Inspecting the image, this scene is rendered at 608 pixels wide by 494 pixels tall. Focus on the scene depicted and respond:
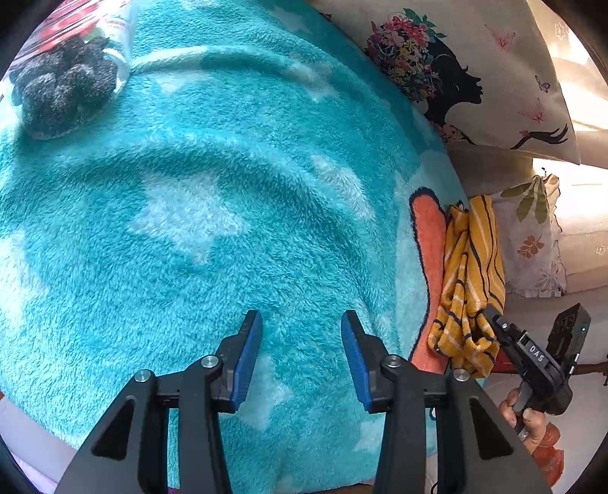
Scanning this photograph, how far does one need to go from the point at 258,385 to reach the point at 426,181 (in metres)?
0.264

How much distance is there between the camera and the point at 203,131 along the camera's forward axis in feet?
0.345

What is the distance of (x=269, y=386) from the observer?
0.395 ft

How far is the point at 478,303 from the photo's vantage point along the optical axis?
20.1cm

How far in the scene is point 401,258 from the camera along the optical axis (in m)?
0.203

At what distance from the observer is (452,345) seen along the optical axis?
0.708ft

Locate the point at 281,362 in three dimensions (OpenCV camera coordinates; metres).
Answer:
(-0.013, 0.063, 0.126)

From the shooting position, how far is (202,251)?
107 mm

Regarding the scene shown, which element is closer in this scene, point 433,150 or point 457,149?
point 433,150

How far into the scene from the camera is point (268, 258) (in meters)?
0.127

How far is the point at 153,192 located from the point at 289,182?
74 millimetres

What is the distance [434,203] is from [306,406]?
262 mm

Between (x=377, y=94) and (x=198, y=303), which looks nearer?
(x=198, y=303)

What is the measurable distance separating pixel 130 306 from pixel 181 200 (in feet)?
0.188

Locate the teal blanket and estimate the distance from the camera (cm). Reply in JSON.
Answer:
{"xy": [190, 209], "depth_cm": 10.5}

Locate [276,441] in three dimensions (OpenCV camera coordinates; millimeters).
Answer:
(-17, 122, 117)

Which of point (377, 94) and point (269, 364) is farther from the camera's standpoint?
point (377, 94)

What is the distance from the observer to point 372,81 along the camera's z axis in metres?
0.212
